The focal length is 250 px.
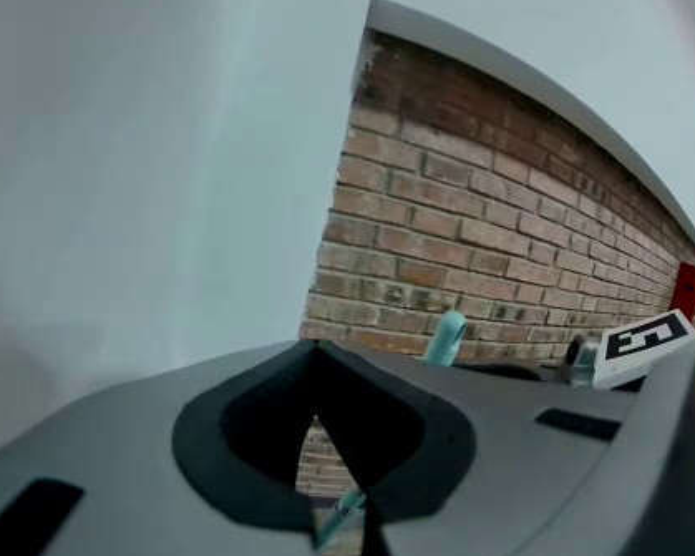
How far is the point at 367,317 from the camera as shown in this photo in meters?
0.570

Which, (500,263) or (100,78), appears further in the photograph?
(500,263)

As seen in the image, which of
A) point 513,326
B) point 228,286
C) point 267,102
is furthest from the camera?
point 513,326

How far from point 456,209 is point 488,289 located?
22.2 cm

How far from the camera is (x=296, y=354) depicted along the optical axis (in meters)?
0.099

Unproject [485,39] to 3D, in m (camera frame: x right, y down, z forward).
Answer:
(0.248, -0.370, 0.275)

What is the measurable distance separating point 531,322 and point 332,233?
2.065ft

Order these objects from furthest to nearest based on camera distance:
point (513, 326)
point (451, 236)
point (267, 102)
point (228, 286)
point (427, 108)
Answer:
point (513, 326) > point (451, 236) > point (427, 108) > point (228, 286) > point (267, 102)

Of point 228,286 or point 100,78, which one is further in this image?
point 228,286

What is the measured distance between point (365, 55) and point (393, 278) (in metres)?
0.464

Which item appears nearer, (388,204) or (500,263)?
(388,204)

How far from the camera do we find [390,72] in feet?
1.298

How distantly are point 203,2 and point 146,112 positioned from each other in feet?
0.385

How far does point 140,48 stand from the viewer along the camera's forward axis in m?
0.085

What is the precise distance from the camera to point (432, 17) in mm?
256

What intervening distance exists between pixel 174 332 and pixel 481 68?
0.698 metres

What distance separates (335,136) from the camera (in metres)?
0.260

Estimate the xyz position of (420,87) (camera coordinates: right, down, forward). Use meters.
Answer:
(0.165, -0.379, 0.416)

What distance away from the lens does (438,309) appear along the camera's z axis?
1.945ft

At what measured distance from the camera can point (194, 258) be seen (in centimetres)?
27.4

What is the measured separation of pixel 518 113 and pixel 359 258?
0.516 meters

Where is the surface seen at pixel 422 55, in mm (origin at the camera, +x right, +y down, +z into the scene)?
(176, -448, 390)

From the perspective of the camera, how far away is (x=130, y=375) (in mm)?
200
